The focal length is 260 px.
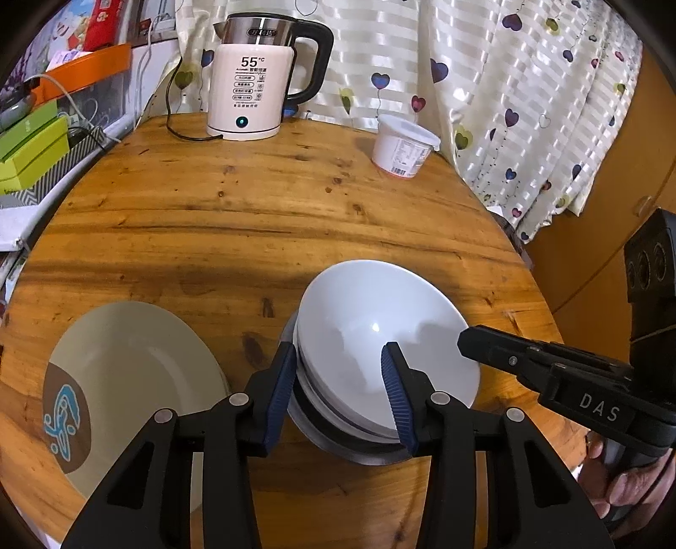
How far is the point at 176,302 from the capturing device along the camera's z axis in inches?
7.37

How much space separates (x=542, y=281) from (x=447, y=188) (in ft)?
2.433

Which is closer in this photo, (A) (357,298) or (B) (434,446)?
(B) (434,446)

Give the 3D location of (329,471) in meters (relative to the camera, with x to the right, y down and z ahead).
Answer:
(-0.004, 0.128, 0.144)

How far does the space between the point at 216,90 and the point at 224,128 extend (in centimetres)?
7.4

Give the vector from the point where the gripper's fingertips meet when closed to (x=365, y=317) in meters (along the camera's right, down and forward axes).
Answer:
(0.020, -0.012, 0.042)

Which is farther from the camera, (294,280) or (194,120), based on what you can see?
(194,120)

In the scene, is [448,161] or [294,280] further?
[448,161]

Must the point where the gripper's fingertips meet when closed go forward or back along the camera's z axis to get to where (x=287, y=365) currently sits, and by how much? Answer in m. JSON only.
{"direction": "back", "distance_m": 0.027}

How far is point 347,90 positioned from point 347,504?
72.2 centimetres

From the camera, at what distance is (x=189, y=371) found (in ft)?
0.435

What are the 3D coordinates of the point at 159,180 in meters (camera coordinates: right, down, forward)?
(-0.238, -0.140, 0.271)

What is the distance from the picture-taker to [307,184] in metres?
0.334

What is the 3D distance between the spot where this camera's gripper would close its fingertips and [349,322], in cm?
3.7

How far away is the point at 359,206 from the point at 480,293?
0.195 meters

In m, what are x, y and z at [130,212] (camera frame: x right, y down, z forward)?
(-0.241, -0.083, 0.226)

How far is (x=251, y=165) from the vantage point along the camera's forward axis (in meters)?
0.333

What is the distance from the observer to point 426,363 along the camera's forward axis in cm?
15.5

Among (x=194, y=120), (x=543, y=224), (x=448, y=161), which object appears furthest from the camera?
(x=543, y=224)

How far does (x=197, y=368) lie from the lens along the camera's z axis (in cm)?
13.5

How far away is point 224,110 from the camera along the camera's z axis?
1.088 feet

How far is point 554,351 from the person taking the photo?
12.6cm

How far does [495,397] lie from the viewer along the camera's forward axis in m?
0.208

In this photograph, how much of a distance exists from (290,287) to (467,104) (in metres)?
0.605

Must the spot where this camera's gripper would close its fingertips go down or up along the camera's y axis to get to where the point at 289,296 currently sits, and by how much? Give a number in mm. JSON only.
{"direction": "up", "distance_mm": 23}

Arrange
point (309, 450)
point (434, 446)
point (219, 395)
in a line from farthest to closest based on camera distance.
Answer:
point (309, 450) → point (219, 395) → point (434, 446)

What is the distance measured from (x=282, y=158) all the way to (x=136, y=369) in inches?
13.88
